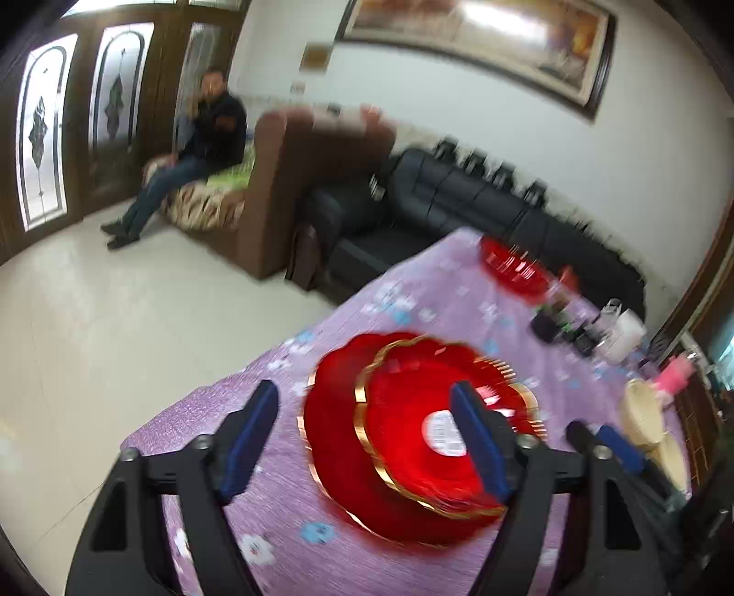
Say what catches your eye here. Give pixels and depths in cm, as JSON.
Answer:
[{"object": "top plate", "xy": [413, 440], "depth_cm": 18.7}]

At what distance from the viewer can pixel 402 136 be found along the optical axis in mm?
1646

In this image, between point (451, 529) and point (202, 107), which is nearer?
point (451, 529)

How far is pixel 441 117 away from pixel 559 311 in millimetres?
1609

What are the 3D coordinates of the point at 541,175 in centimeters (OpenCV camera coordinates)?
(105.0, -79.8, 131.2)

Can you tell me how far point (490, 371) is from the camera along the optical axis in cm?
24.4

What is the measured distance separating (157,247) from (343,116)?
55.01 inches

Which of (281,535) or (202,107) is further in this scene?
(202,107)

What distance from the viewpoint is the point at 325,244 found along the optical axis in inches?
51.96

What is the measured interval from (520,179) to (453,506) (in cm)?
178.4

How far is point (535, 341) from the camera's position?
424 mm

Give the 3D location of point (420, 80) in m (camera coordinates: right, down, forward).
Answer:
(0.363, -1.495, 1.372)

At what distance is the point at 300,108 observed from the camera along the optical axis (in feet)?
3.233

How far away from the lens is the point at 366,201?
55.28 inches

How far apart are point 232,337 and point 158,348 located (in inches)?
14.36

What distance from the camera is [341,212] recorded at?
4.072 feet

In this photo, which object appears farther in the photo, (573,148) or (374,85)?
(374,85)

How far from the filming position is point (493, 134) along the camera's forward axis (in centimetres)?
134.7
